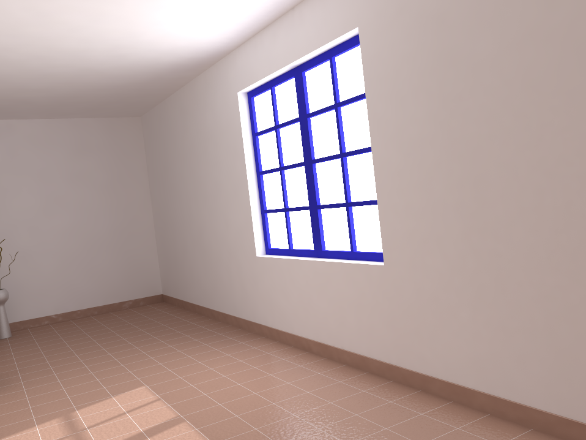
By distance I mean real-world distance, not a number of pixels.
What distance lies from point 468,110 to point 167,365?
2934 mm

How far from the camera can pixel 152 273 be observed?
730 cm

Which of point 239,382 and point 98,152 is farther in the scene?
point 98,152

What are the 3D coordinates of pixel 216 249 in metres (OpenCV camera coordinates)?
(-0.78, 0.30, 5.53)

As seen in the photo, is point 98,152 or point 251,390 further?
point 98,152

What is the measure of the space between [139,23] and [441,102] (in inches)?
87.2

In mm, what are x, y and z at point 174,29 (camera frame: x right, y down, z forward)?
(-864, -1391, 3951)

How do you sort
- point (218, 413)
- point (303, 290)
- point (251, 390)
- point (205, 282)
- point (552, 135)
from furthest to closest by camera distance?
point (205, 282)
point (303, 290)
point (251, 390)
point (218, 413)
point (552, 135)

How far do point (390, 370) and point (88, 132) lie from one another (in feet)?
17.2

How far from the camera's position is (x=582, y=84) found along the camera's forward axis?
212cm

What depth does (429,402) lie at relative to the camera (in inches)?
115

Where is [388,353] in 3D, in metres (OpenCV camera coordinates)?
(0.59, 0.82, 3.34)

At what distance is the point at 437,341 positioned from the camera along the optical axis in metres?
2.96

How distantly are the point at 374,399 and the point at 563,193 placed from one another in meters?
1.53

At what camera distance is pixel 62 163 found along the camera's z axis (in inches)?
266

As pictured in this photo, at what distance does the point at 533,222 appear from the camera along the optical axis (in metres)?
2.37

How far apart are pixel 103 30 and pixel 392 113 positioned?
2162 mm

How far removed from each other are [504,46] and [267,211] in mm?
2663

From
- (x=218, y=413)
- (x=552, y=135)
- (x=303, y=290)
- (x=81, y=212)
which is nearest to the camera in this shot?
(x=552, y=135)

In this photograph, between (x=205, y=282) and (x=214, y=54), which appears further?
(x=205, y=282)

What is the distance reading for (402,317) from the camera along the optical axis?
3.19m

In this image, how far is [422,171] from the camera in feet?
9.54

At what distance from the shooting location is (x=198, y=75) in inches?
212
